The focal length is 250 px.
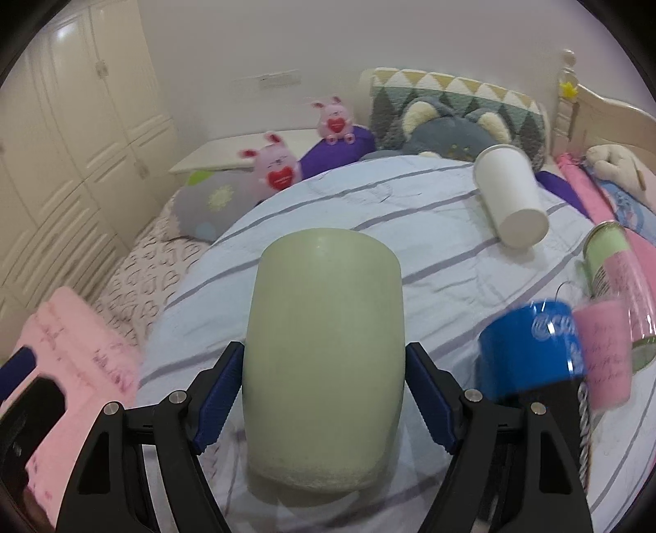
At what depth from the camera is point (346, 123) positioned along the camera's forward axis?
68.1 cm

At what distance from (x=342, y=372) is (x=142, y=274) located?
1148 millimetres

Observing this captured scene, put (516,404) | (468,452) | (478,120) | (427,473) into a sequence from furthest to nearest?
(478,120) > (427,473) > (516,404) > (468,452)

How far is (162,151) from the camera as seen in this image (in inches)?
53.19

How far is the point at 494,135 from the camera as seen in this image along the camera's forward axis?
0.56m

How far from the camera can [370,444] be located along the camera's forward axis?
8.2 cm

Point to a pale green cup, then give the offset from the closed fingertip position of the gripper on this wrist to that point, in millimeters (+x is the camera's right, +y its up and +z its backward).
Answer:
(324, 360), offset (-1, 8, 42)

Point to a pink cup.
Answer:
[607,352]

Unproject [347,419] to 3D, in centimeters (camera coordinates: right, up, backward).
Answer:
(0.9, -5.0, -8.2)

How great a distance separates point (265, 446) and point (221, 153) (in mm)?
1370

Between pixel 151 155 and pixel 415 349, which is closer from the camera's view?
pixel 415 349

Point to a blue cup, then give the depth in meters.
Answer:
[532,352], 0.083 meters

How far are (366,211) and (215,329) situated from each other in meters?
0.17

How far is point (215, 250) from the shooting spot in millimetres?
237

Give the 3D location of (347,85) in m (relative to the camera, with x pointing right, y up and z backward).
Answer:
(0.104, 0.863, -0.870)

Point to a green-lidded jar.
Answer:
[610, 262]

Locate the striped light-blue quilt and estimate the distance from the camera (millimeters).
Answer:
(431, 246), 201 millimeters

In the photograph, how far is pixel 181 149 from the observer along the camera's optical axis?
1488 mm

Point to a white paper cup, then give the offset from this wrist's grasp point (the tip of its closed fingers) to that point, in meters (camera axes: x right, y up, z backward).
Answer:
(511, 197), offset (0.161, 0.109, -0.037)

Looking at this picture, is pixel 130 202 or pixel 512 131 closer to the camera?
pixel 512 131

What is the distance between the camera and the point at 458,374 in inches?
5.22

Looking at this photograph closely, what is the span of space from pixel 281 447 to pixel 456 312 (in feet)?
0.46

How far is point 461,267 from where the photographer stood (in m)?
0.18
